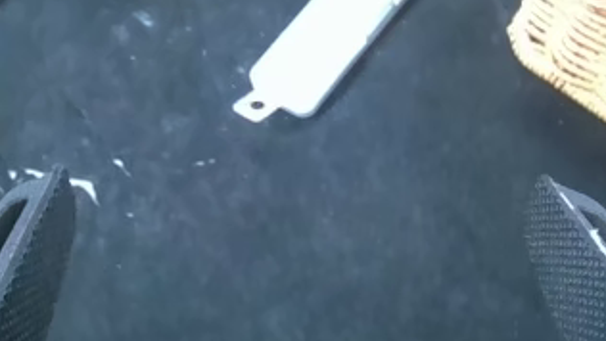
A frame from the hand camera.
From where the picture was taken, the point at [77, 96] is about 13.0 in away.
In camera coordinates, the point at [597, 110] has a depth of 10.9 in.
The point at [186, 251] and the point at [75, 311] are 2.3 in apart.
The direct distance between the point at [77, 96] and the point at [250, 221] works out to 5.0 in.
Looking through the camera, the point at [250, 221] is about 11.0 in away.
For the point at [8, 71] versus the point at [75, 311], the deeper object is the point at [8, 71].
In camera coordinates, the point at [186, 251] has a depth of 10.9 in.
